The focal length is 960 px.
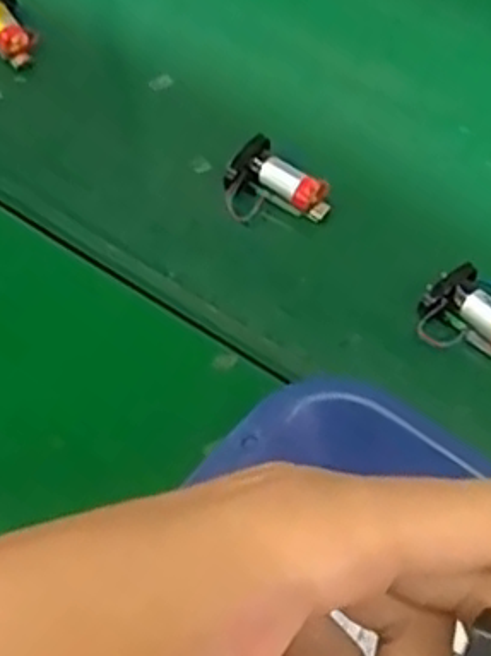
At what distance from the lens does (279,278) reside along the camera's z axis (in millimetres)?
455

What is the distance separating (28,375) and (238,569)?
0.284 meters

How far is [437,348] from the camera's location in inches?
16.80

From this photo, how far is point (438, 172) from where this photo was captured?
18.78 inches

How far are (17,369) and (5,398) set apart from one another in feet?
0.045

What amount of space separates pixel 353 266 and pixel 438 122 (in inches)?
4.08

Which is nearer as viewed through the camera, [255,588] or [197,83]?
[255,588]

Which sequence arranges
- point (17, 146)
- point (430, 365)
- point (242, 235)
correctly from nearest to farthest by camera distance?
point (430, 365) < point (242, 235) < point (17, 146)

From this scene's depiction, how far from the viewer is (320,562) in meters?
0.161

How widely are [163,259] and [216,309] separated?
43mm

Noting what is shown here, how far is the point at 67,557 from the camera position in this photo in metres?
0.172

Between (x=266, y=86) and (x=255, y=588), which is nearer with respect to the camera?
(x=255, y=588)

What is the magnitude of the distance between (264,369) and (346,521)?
0.862 ft

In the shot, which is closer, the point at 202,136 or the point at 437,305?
the point at 437,305

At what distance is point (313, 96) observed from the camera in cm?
52.9

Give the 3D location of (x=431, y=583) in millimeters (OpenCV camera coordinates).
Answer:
(38, 52, 192)

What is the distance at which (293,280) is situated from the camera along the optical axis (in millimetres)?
455

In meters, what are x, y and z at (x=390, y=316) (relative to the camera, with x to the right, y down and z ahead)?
(0.066, -0.005, 0.436)

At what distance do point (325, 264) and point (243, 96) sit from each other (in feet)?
0.415

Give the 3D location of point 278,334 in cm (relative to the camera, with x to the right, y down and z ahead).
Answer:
(1.5, 0.3, 43.5)

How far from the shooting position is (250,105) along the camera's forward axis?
52.5cm

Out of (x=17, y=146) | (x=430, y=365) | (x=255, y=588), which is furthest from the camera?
(x=17, y=146)

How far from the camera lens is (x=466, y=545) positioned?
0.173m
